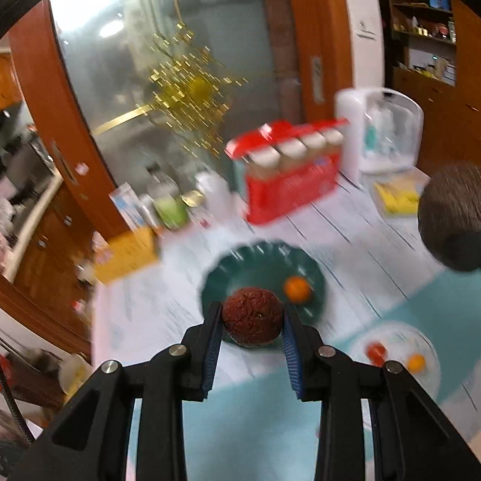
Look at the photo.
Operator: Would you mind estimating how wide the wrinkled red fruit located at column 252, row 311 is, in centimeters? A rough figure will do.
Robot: 3 cm, roughly.
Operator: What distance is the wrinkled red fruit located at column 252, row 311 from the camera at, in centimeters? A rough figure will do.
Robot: I'd estimate 10 cm.
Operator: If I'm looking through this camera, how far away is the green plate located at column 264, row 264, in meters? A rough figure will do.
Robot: Maybe 0.48 m.
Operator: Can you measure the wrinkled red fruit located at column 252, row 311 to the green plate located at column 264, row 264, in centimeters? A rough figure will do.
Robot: roughly 38 cm
